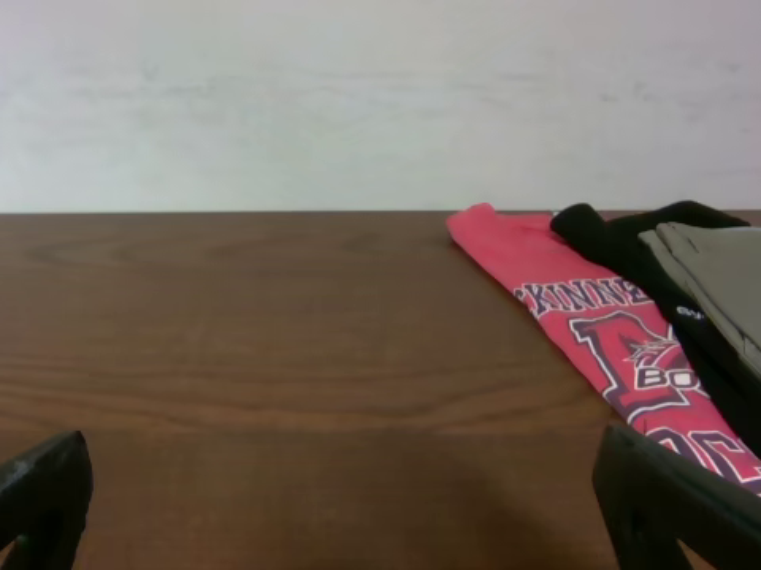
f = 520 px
In a straight line, how far is the red T-shirt near x=598, y=315 from the fingertips? -> 14.8 inches.
